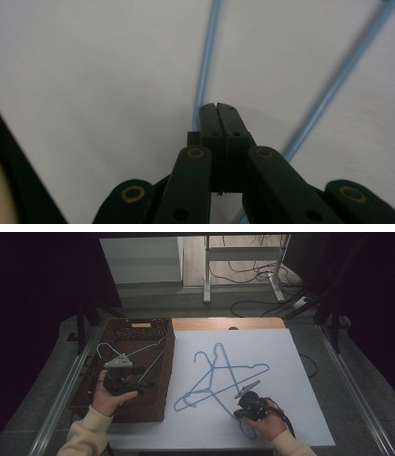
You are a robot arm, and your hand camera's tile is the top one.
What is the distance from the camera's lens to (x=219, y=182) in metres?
0.078

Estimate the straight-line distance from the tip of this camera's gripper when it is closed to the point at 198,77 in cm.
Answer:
3.9

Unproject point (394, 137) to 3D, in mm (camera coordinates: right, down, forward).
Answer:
(108, 14, 110)

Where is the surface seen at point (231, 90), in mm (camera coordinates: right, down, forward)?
(22, -14, 130)

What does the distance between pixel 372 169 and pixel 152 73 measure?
14.5cm

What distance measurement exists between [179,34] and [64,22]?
0.090 m

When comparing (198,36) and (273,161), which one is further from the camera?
(198,36)

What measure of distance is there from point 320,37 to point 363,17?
25mm

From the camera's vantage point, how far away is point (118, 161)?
0.454 feet

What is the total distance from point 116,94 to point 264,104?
0.329 ft

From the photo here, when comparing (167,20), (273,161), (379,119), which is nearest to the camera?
(273,161)

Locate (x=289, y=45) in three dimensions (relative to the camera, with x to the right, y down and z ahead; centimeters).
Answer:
(5.6, -4.0, 12.1)

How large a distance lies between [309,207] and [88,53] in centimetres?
15.8

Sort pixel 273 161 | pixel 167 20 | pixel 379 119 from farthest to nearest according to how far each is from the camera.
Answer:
pixel 167 20, pixel 379 119, pixel 273 161

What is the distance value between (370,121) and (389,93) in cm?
1.7

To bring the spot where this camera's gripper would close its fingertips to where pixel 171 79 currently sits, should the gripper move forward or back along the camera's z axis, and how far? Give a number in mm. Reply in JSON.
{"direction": "forward", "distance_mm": 24}

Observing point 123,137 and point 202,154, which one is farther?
point 123,137

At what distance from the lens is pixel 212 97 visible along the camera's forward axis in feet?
0.435

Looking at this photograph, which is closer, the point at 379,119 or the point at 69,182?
the point at 379,119

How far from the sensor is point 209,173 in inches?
2.44

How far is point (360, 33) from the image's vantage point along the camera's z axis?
0.113 m

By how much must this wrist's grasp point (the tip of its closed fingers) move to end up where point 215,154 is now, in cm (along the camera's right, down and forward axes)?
(-0.2, 0.8, -3.6)

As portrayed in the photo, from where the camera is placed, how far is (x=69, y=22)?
149 millimetres

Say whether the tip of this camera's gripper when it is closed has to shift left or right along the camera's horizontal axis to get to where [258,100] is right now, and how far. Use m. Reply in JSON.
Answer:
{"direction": "right", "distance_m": 0.030}

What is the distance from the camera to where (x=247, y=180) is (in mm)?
74

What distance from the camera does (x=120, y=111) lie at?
140 mm

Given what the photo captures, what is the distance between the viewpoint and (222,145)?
0.076m
